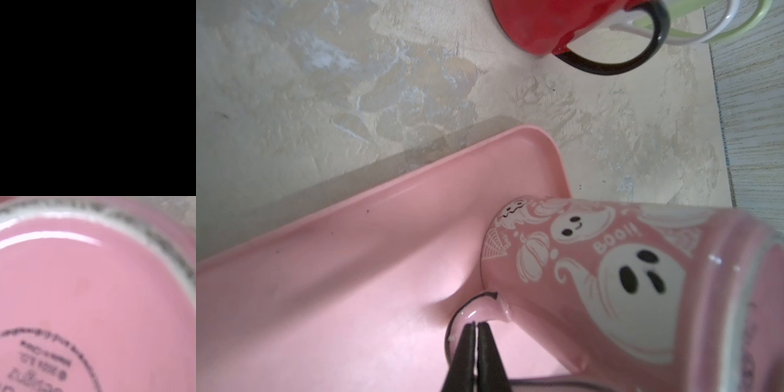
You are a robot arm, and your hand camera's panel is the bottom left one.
how far is the spot at pixel x=80, y=231 from the spot at pixel x=40, y=201 in real life
[cm] Return JSON.

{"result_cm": 1.3}

Calculate the distance from the spot at pixel x=59, y=276 to the spot at pixel x=10, y=249. [cm] Return JSON.

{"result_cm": 1.4}

What is the direct line distance between the spot at pixel x=55, y=231 and the spot at pixel x=40, y=284? [cm] Return JSON.

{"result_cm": 1.2}

Along the viewing direction, how far away is the spot at pixel x=10, y=249? [cm] Return JSON.

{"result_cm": 6.3}

